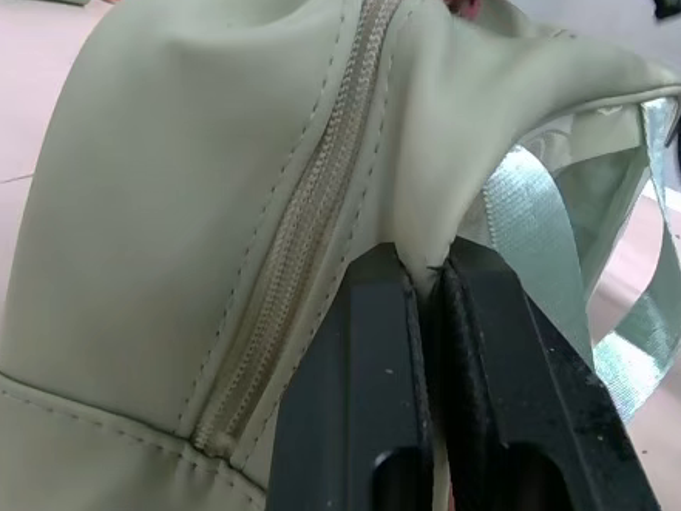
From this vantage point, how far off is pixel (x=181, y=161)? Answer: From the lens, pixel (x=181, y=161) is about 0.106 meters away.
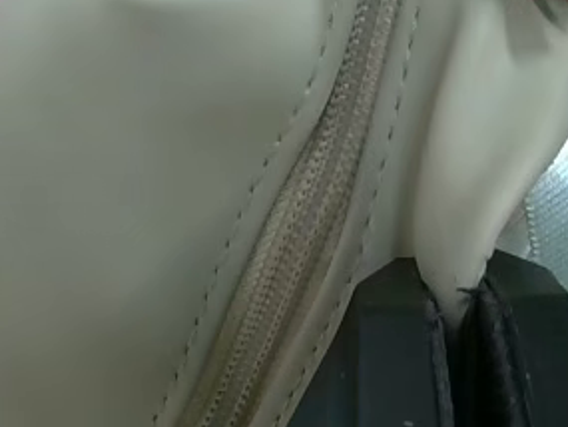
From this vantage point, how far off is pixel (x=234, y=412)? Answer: From the lens, pixel (x=234, y=412) is about 0.101 meters away.
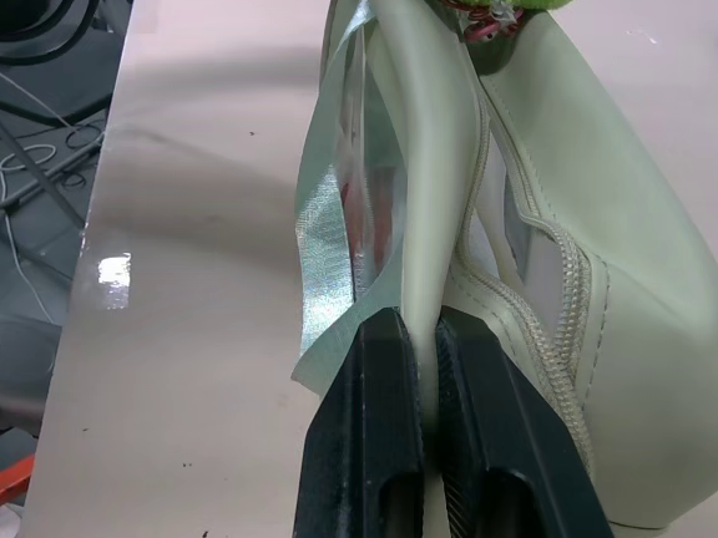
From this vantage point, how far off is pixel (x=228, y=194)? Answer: From the lens, pixel (x=228, y=194) is about 0.340 meters away.
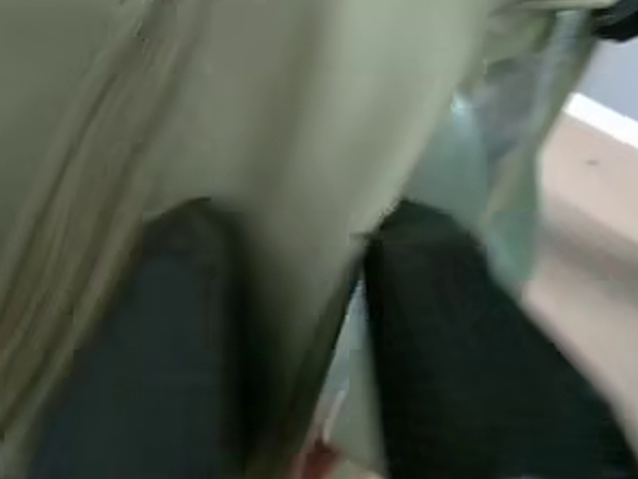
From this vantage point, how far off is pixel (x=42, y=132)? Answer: From the lens, pixel (x=42, y=132) is about 0.100 meters away.
